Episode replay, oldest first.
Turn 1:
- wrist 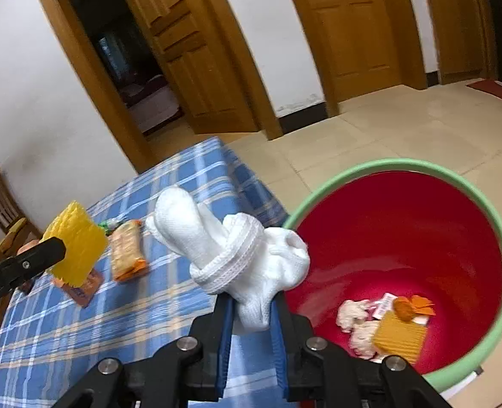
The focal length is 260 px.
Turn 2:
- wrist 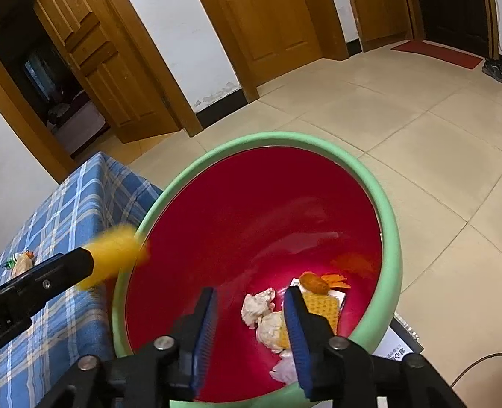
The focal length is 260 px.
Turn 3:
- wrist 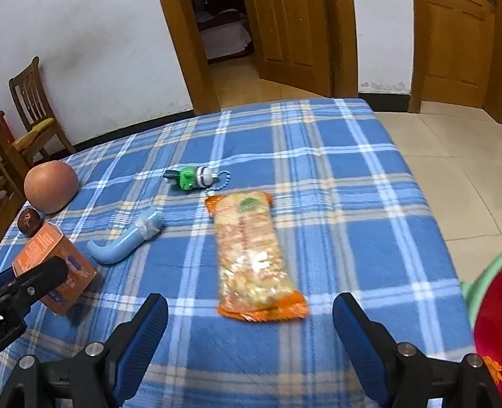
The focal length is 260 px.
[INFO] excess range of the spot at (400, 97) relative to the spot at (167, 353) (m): 1.2
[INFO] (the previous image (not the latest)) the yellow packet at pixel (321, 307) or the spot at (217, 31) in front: yellow packet at pixel (321, 307)
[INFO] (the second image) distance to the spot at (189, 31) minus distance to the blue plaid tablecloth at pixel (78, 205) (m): 1.0
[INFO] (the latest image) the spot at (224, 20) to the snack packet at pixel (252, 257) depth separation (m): 2.7
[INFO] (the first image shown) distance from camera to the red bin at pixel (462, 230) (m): 0.2
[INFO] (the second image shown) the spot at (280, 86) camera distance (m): 1.7
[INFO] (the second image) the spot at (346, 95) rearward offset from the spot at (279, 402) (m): 1.3
